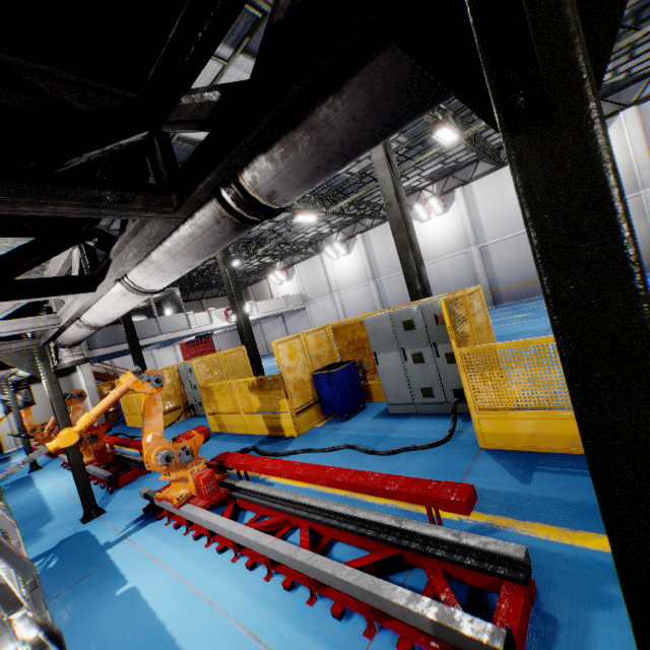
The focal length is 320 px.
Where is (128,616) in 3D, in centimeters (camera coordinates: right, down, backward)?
(-207, 308, -343)

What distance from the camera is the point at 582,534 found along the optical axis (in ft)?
9.44

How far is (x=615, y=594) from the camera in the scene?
7.63 ft

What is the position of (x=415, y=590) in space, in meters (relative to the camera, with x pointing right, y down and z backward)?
(0.78, 2.29, -2.80)

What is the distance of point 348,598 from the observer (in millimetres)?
2807

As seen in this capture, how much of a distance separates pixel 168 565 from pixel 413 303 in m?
6.06

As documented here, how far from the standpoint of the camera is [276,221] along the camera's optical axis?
20.9 m

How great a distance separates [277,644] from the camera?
2.67 metres

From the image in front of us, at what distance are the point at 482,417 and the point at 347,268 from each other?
23.8 metres

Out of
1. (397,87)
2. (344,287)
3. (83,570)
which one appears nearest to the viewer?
(397,87)

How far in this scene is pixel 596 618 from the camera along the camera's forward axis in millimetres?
2215

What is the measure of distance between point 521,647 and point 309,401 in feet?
19.8

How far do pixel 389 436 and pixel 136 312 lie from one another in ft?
106

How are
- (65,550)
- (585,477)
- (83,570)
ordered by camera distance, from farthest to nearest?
1. (65,550)
2. (83,570)
3. (585,477)

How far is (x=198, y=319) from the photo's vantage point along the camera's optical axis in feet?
77.4

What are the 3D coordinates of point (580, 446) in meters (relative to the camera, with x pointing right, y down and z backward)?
(3.13, 1.49, -3.99)

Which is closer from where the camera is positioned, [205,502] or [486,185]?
[205,502]

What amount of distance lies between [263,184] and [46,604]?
3621 mm

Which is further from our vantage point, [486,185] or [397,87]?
[486,185]

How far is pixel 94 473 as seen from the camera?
7906 millimetres

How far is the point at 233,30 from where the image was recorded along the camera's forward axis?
729 cm

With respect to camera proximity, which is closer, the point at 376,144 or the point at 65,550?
the point at 376,144

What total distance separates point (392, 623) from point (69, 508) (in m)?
7.71
